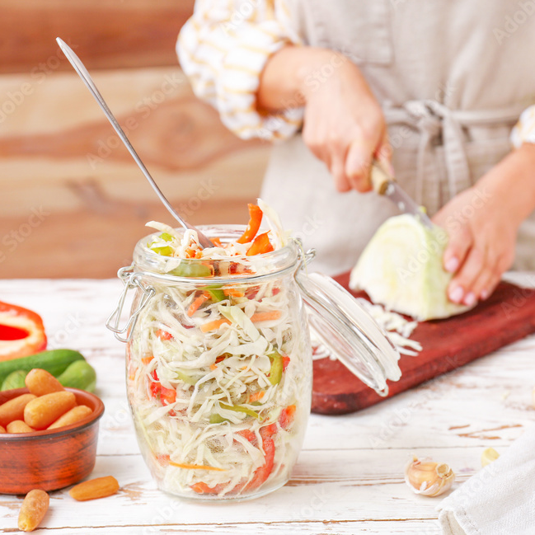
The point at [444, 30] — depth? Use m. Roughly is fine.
1.42 m
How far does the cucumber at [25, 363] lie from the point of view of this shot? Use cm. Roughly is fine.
100 cm
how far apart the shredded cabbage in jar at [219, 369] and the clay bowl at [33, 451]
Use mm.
157 mm
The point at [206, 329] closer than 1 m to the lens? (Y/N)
Y
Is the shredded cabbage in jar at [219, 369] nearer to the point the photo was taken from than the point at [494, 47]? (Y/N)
Y
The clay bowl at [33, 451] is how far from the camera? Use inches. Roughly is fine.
33 in
